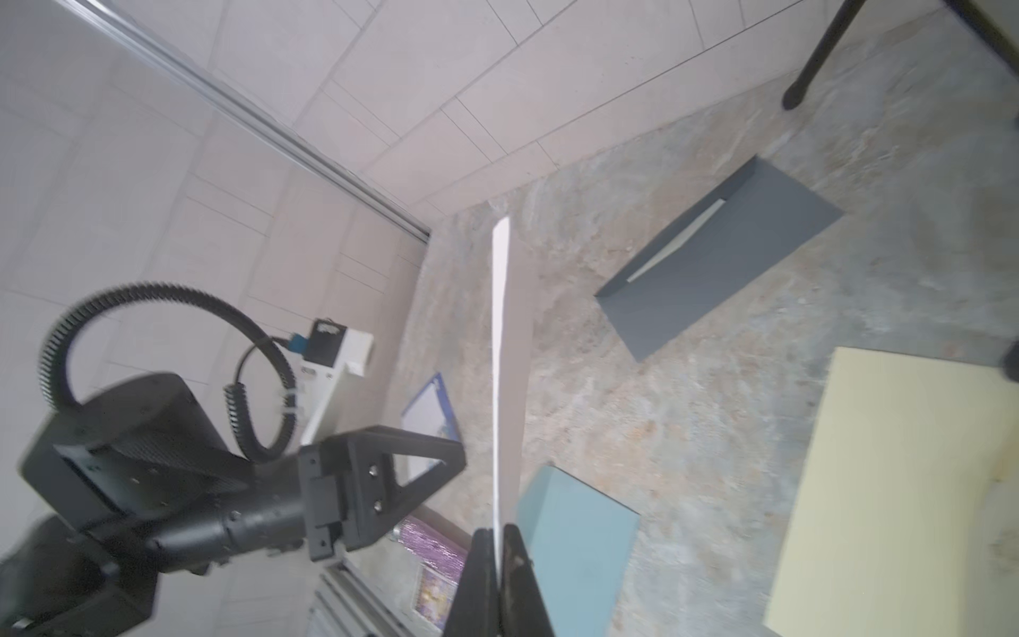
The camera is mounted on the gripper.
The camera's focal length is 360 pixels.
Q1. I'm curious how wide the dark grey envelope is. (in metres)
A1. 0.108 m.

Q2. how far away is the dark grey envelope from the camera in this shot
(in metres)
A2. 0.369 m.

